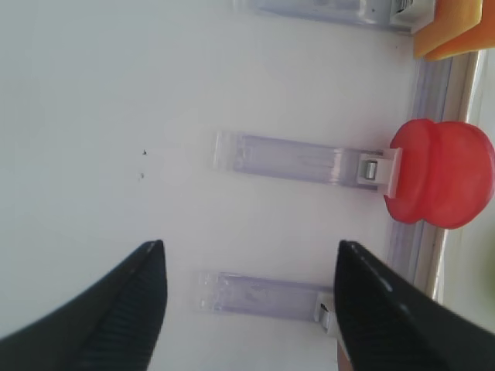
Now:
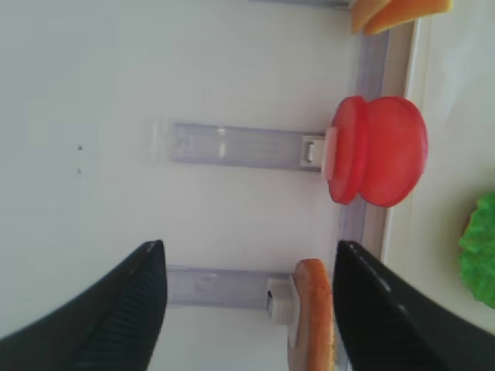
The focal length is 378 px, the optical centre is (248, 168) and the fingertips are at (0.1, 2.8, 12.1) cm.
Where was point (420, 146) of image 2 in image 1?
[490, 171]
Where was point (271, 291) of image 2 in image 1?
[325, 305]
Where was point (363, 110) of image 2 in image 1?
[433, 132]
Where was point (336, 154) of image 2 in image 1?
[399, 173]
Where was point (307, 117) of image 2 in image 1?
[364, 136]
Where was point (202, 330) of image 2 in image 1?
[251, 339]
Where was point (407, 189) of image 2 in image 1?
[474, 213]
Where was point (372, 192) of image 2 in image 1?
[435, 213]
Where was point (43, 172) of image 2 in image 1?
[107, 175]
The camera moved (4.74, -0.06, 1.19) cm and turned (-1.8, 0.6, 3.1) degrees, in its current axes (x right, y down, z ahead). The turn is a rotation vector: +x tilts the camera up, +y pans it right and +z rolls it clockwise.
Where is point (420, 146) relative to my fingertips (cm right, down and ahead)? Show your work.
Match in image 1: (490, 171)
Lens distortion: small
Without the rotation = (490, 171) rotated by (1.8, -0.6, -3.1) degrees = (484, 146)
Shift in x = 484 - 420 = 64 px
Pixels from centre = 484 - 248 = 236 px
Depth = (focal length × move right - pixels from centre × move ahead) / shift = (378 × 4.74 - 236 × 1.19) / 64 = (1791.72 - 280.84) / 64 = 1510.88 / 64 = 23.6 cm
Right of the camera ≈ 10.6 cm
Down from the camera ≈ -1.3 cm
Offset = (right, down, depth) - fingertips = (10.6, -1.3, 23.6) - (0.1, 2.8, 12.1) = (10.5, -4.1, 11.5) cm
Would closing now pinch that exact spot? no
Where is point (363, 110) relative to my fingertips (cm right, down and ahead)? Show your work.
Match in image 1: (433, 132)
Lens distortion: small
Without the rotation = (433, 132) rotated by (1.8, -0.6, -3.1) degrees = (426, 110)
Shift in x = 426 - 363 = 63 px
Pixels from centre = 426 - 248 = 178 px
Depth = (focal length × move right - pixels from centre × move ahead) / shift = (378 × 4.74 - 178 × 1.19) / 63 = (1791.72 - 211.82) / 63 = 1579.9 / 63 = 25.1 cm
Right of the camera = (x - centre x) × depth / focal length = (363 - 248) × 25.1 / 378 = 7.6 cm
Down from the camera = (y - centre y) × depth / focal length = (110 - 168) × 25.1 / 378 = -3.9 cm
Offset = (right, down, depth) - fingertips = (7.6, -3.9, 25.1) - (0.1, 2.8, 12.1) = (7.5, -6.7, 13.0) cm
Would closing now pinch that exact spot? no
